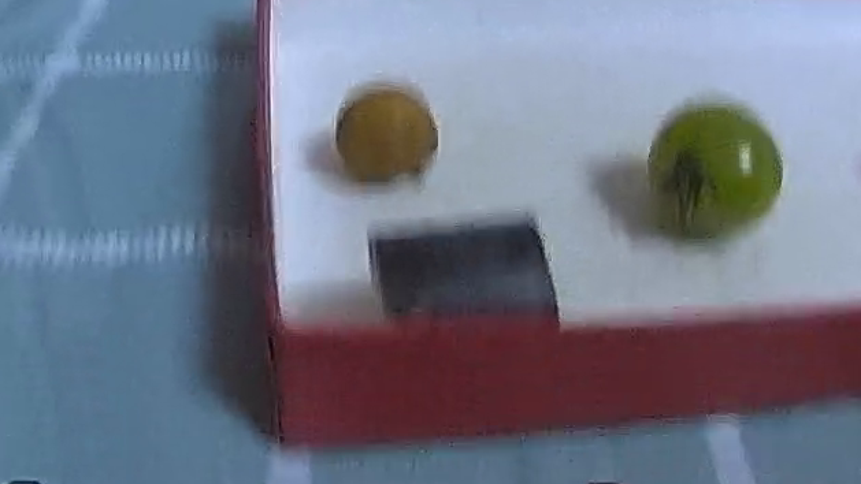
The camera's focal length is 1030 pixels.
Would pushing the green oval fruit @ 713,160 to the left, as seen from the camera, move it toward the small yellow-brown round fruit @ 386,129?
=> yes
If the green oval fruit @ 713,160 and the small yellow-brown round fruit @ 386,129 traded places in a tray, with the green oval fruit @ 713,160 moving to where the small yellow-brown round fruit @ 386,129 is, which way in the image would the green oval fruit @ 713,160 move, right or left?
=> left
